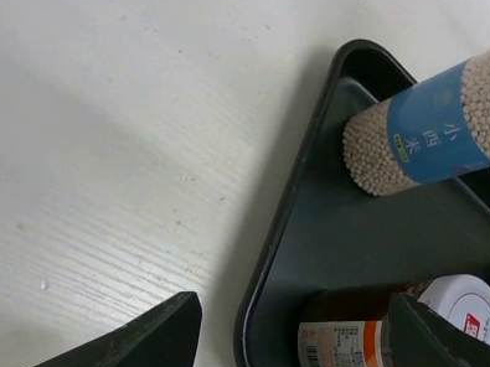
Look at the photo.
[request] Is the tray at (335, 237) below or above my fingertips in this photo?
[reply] The tray at (335, 237) appears above the fingertips in the photo.
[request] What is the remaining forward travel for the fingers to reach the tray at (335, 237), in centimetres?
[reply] Ignoring sideways offset, the tray at (335, 237) is ahead of the fingertips along the approach axis by 11.5 cm.
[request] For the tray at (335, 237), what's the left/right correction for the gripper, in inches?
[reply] The horizontal offset in the image from the tool tip to the tray at (335, 237) is 0.9 in right.
